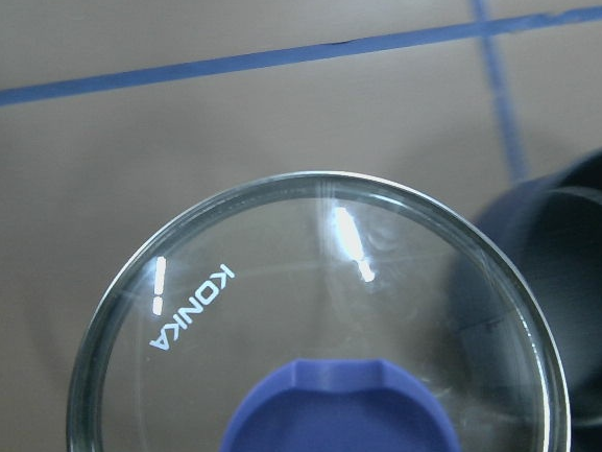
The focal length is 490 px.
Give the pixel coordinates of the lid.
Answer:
(277, 284)

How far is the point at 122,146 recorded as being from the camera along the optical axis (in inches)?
12.13

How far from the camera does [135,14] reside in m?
0.31

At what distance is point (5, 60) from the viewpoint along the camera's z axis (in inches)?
11.99

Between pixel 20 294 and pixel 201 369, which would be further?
pixel 20 294

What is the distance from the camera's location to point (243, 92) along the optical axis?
1.039ft

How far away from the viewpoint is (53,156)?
0.30 meters

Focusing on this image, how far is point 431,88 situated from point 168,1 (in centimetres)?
18.2

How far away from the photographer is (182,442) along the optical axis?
19.9cm

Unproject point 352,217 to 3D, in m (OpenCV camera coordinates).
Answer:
(0.022, -0.004, 0.208)

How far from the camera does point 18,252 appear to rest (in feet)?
0.98

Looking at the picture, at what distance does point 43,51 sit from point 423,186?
260mm

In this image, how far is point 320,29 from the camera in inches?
12.70

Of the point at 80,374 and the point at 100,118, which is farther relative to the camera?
the point at 100,118

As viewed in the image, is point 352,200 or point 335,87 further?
point 335,87

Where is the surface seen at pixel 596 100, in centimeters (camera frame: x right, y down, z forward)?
(20.4, -8.7, 33.5)

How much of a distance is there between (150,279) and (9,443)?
0.622ft

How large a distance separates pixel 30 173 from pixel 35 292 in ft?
0.24
